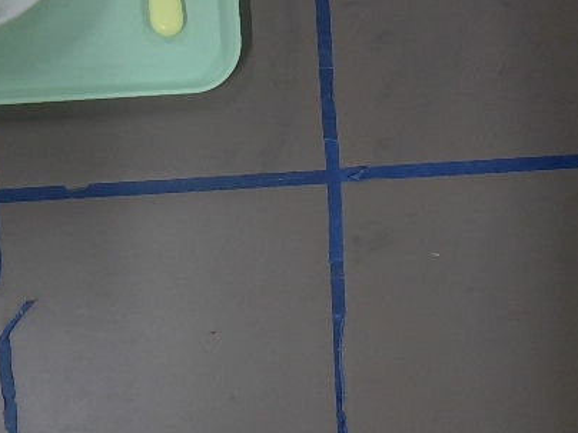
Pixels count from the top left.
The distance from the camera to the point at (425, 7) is 46.2 centimetres.
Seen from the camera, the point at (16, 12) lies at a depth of 43.4 centimetres.
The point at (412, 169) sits 47.4 centimetres from the camera.
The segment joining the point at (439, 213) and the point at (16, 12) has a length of 31.7 centimetres.
